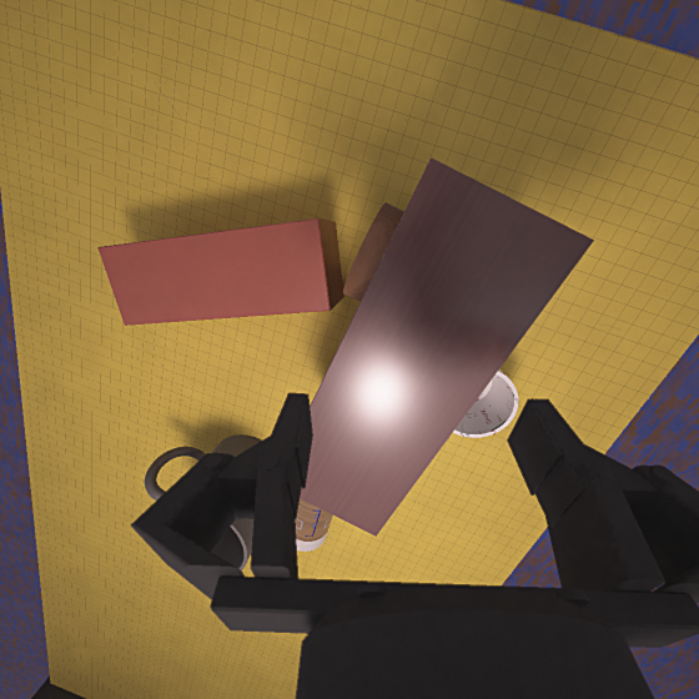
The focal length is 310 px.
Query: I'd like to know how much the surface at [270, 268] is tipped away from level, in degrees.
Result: 0
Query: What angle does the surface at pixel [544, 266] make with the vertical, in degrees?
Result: 90
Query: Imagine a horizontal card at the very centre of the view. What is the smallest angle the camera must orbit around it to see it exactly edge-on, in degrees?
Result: 68
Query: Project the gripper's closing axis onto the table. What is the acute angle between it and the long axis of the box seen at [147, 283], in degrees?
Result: 7
